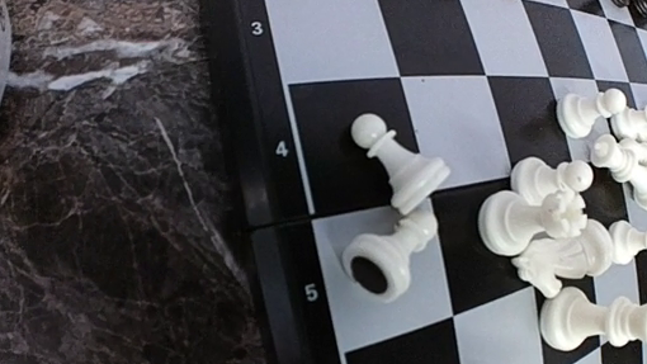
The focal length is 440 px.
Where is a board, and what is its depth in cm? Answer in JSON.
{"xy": [464, 61], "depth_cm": 11.5}
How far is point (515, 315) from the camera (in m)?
0.111
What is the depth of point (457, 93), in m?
0.112
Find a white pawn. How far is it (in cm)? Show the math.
Location: (414, 175)
Edges: (359, 118), (428, 195)
Apparent size = sqrt((428 - 359)**2 + (195 - 118)**2) = 103 px
Real size ~ 2.4 cm
Depth = focal length * real size / apparent size = 440 * 2.4 / 103 = 10.3 cm
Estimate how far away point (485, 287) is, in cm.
10.8
